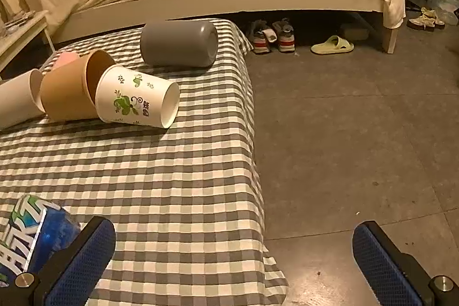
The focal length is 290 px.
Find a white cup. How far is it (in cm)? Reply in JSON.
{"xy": [128, 97], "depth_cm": 28.9}
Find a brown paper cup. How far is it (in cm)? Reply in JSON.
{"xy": [69, 86], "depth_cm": 29.0}
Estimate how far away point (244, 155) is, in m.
0.29
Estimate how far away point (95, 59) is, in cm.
31.1
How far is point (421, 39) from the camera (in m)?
1.55
